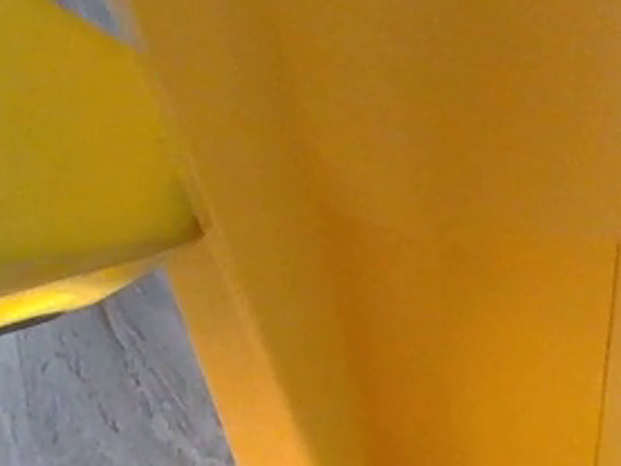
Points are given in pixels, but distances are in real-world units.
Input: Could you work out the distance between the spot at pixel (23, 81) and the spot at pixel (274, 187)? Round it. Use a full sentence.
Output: Going straight from the spot at pixel (23, 81) to the spot at pixel (274, 187) covers 0.04 m.
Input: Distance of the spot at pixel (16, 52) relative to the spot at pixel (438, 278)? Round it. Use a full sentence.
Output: The Euclidean distance from the spot at pixel (438, 278) to the spot at pixel (16, 52) measures 0.05 m.
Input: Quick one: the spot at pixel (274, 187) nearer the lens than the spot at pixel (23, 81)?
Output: no
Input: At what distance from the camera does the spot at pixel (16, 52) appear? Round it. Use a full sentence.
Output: Measured from the camera, the spot at pixel (16, 52) is 0.08 m away.
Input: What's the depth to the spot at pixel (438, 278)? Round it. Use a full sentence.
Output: The depth of the spot at pixel (438, 278) is 0.10 m.
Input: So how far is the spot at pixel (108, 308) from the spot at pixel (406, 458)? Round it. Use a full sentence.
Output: In the real scene, the spot at pixel (108, 308) and the spot at pixel (406, 458) are separated by 0.08 m, point to point.
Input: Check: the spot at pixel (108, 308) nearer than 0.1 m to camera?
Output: no
